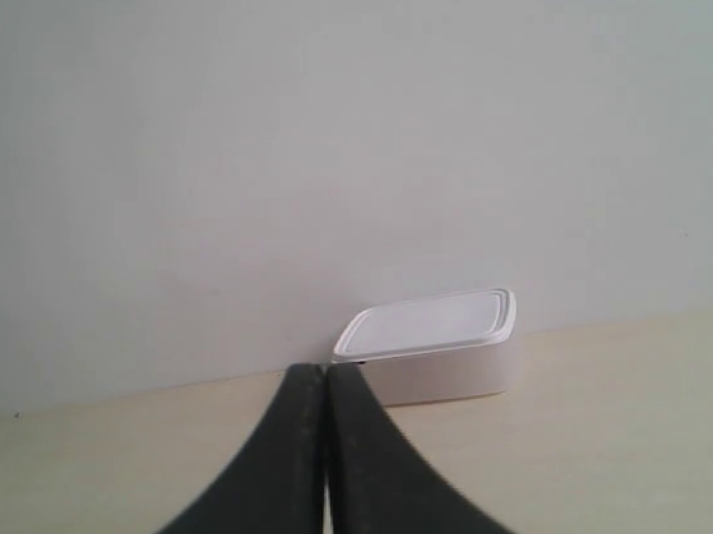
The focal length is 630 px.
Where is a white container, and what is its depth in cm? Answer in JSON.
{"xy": [435, 348], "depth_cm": 62.7}
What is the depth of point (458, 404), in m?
0.636
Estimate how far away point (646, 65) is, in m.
0.635
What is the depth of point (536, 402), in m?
0.600
